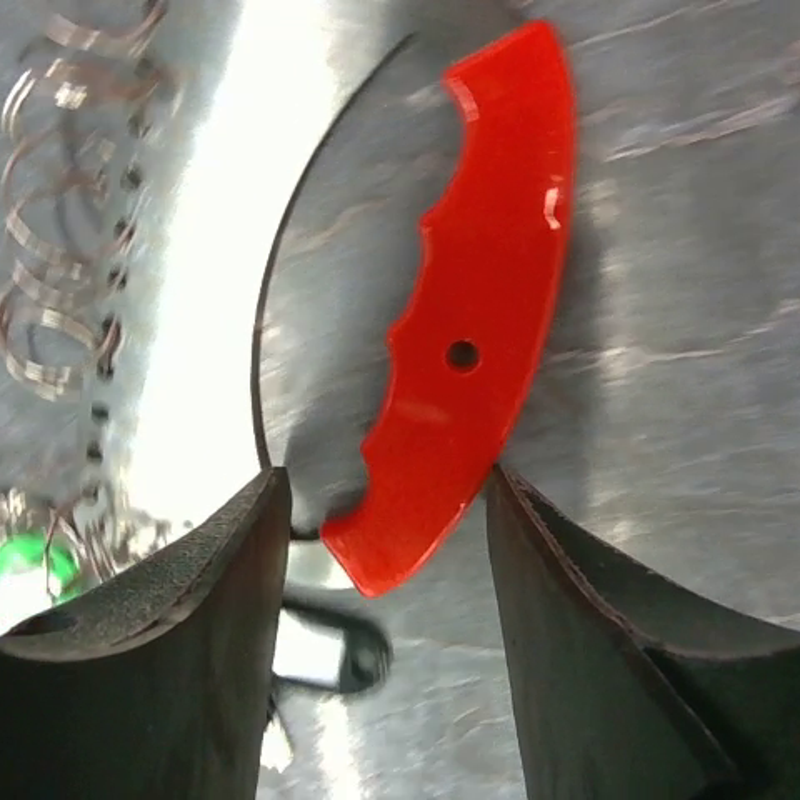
Where is the green tag left-right relative to the gripper fingers, and how far (centimeters)? Positive means right. -8.8
